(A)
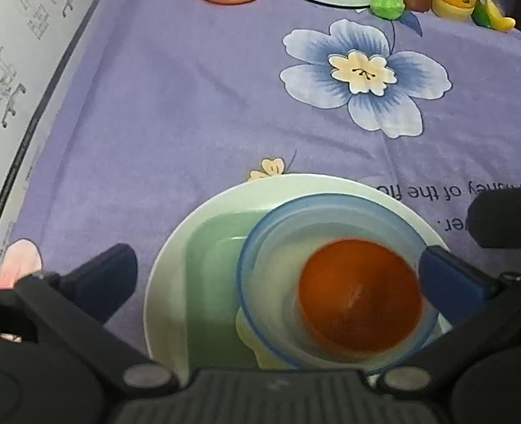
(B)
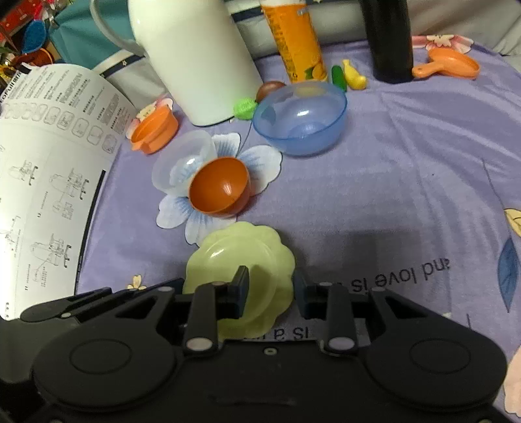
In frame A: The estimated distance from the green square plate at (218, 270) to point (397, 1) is 368 millimeters.
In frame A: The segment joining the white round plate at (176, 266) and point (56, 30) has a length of 267 millimeters.
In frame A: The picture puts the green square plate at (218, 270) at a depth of 259 millimeters.
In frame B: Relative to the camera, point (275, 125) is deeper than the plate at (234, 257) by 104 millimeters.
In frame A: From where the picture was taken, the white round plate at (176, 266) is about 252 millimeters away.
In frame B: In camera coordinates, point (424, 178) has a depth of 192 millimeters.
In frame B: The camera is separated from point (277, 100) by 265 millimeters.
